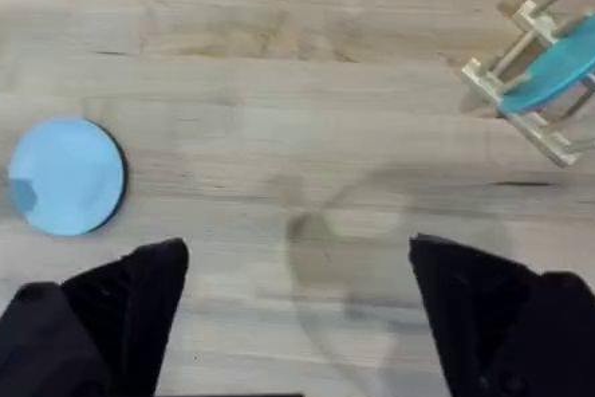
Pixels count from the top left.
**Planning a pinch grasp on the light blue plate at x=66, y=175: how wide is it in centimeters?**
12.1 centimeters

